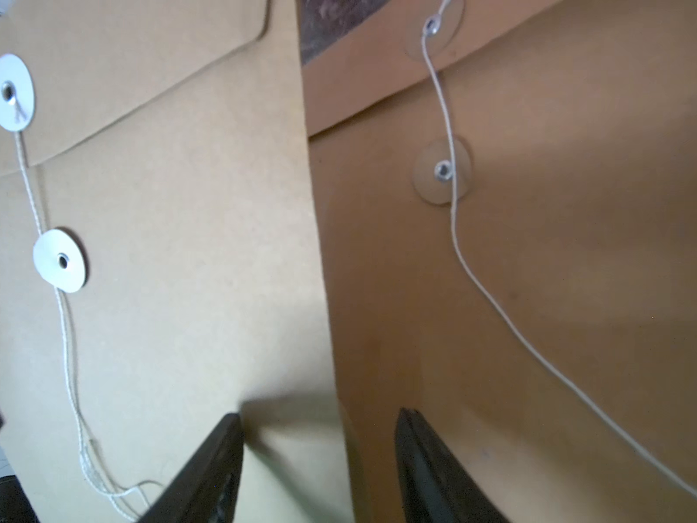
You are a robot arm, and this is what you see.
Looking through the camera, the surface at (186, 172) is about 7.9 cm away.
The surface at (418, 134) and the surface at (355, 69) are 5.1 cm apart.
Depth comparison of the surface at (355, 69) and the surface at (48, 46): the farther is the surface at (355, 69).
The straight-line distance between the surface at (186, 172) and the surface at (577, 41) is 12.2 cm.
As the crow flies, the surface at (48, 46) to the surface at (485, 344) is 17.3 cm.
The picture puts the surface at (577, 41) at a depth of 9.5 cm.
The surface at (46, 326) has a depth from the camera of 12.1 cm.
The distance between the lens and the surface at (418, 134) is 12.3 cm.
